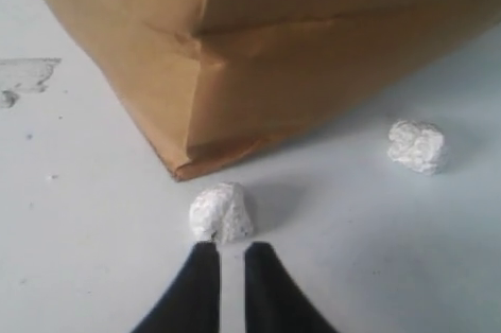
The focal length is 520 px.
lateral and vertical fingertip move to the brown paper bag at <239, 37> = right: 0.0 inches, up: 2.1 inches
